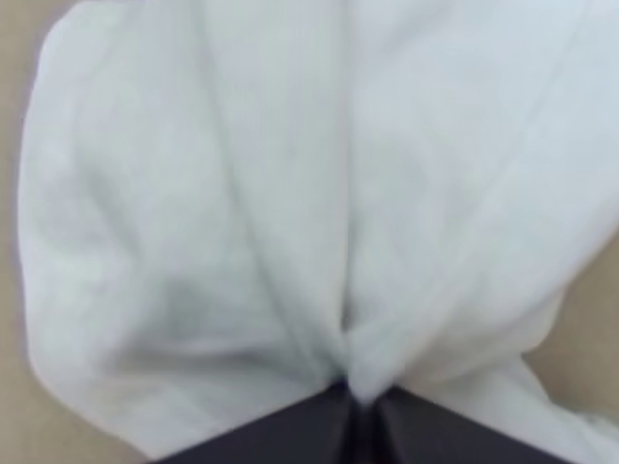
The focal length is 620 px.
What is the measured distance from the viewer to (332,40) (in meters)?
0.122

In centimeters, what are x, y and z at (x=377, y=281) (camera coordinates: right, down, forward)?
(1.3, 0.9, 11.7)

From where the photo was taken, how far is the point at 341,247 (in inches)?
4.65

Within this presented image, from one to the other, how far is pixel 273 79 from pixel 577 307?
0.137m

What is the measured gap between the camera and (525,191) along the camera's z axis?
0.116 m

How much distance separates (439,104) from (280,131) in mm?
32

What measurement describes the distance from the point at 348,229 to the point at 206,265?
0.102ft

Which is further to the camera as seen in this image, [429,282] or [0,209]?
[0,209]

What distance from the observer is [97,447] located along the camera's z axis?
0.182m

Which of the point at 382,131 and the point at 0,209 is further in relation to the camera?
the point at 0,209

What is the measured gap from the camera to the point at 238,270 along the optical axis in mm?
125

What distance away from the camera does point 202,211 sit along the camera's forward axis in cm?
12.6

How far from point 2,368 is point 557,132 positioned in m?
0.177

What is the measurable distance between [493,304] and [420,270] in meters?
0.017

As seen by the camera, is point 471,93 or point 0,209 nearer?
point 471,93

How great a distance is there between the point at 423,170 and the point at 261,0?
0.051 meters

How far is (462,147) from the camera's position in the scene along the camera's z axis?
11.6cm

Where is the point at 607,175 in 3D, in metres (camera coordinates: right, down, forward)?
(0.062, -0.012, 0.118)

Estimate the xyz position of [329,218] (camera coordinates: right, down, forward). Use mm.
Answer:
(4, -3, 119)

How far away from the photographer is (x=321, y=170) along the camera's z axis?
0.119 metres

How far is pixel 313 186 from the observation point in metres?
0.119
